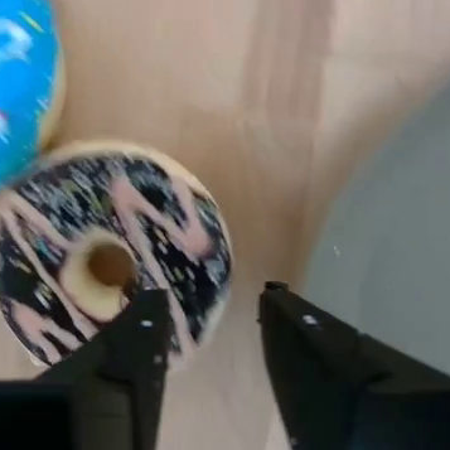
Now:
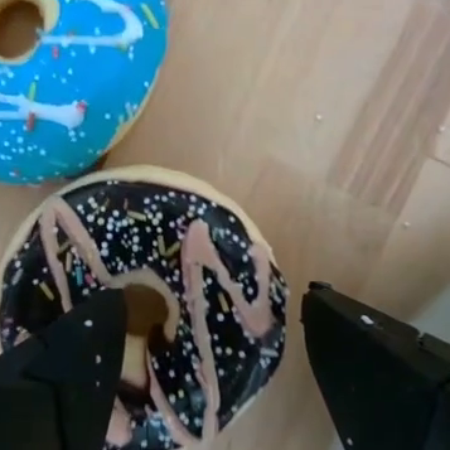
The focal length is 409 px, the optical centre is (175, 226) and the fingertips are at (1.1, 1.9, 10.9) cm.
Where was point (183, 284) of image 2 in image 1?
[123, 228]
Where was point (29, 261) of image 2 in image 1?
[4, 247]
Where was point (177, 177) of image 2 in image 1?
[96, 144]
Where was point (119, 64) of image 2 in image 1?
[20, 71]
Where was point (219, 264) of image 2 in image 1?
[146, 203]
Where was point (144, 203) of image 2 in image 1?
[72, 173]
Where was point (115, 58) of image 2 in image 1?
[16, 67]
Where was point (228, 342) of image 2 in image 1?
[177, 268]
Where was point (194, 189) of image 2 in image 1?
[110, 149]
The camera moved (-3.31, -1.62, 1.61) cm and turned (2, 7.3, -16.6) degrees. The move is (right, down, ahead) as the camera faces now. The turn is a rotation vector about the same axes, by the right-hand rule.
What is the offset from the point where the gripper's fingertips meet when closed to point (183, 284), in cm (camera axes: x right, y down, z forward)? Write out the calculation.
Match in image 1: (123, 228)
Lens distortion: small
Corrected for the turn = (123, 228) rotated by (-2, -7.3, 16.6) degrees = (69, 219)
Parallax in x = 69 − 183 = -114 px
Pixels from centre = 69 − 175 = -106 px
Depth = (focal length × move right − pixels from centre × move ahead) / parallax = (409 × (-3.31) − (-106) × 1.61) / (-114) = (-1353.79 − (-170.66)) / (-114) = -1183.13 / (-114) = 10.4 cm
Right of the camera = (x − centre x) × depth / focal length = (183 − 175) × 10.4 / 409 = 0.2 cm
Down from the camera = (y − centre y) × depth / focal length = (284 − 226) × 10.4 / 409 = 1.5 cm
From the fingertips = (right, down, depth) − fingertips = (0.2, 1.5, 10.4) − (1.1, 1.9, 10.9) = (-0.9, -0.4, -0.5) cm
Between the fingers? yes
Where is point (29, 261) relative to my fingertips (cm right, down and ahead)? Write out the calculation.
Match in image 1: (4, 247)
Lens distortion: small
Corrected for the turn = (4, 247) rotated by (-2, -7.3, 16.6) degrees = (-61, 202)
Parallax in x = -61 − 29 = -90 px
Pixels from centre = -61 − 175 = -236 px
Depth = (focal length × move right − pixels from centre × move ahead) / parallax = (409 × (-3.31) − (-236) × 1.61) / (-90) = (-1353.79 − (-379.96)) / (-90) = -973.83 / (-90) = 10.8 cm
Right of the camera = (x − centre x) × depth / focal length = (29 − 175) × 10.8 / 409 = -3.9 cm
Down from the camera = (y − centre y) × depth / focal length = (261 − 226) × 10.8 / 409 = 0.9 cm
From the fingertips = (right, down, depth) − fingertips = (-3.9, 0.9, 10.8) − (1.1, 1.9, 10.9) = (-5.0, -1.0, -0.1) cm
Between the fingers? maybe
